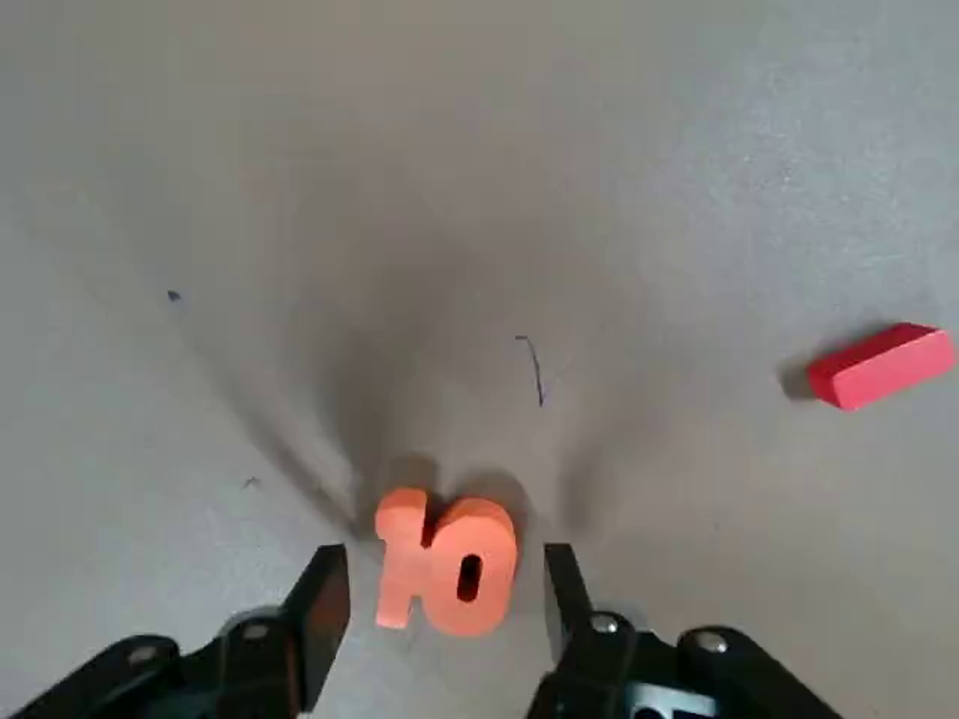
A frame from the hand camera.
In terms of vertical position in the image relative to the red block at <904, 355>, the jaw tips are further down.
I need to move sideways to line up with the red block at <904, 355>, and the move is 11.9 centimeters right.
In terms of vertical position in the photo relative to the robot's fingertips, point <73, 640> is further down.
